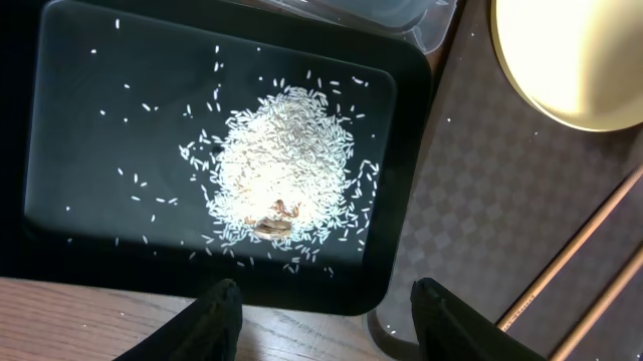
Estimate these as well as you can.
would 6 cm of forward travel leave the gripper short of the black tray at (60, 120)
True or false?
true

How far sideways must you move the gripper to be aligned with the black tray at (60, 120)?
left: 17.9 cm

